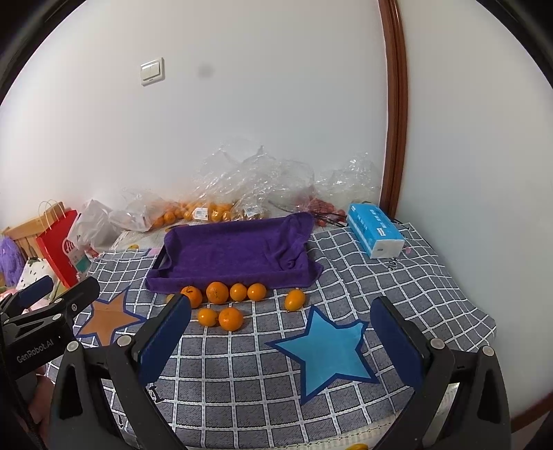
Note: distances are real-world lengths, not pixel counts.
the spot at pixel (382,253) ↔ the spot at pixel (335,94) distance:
50.2 cm
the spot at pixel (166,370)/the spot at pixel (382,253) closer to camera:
the spot at pixel (166,370)
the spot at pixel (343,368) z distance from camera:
25.8 cm
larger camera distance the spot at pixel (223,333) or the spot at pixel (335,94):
the spot at pixel (335,94)
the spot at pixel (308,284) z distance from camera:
40.0 cm
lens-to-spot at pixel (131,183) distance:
63.6 cm
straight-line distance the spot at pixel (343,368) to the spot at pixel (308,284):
17.8 cm
